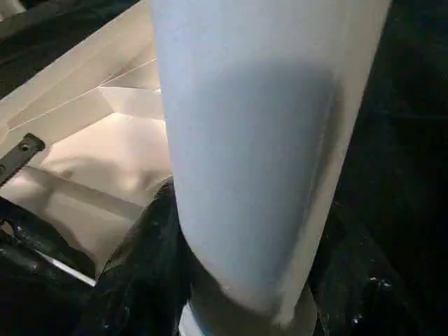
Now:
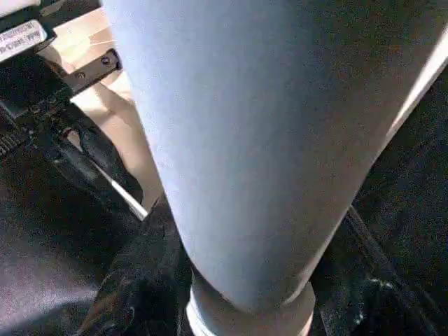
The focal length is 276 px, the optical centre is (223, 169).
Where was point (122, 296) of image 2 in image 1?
on the gripper
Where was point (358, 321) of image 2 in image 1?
on the gripper
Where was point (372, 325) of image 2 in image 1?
on the gripper
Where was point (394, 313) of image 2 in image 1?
on the gripper
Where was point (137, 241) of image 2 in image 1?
on the gripper
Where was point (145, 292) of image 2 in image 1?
on the gripper
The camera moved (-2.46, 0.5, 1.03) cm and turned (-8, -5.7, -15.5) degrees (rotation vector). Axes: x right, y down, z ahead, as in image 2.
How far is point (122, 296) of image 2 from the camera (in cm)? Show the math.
In image 1: it moves with the camera, so can't triangulate
Depth ≈ 5.8 cm
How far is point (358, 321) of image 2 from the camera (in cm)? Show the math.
In image 1: it moves with the camera, so can't triangulate
Depth ≈ 6.4 cm
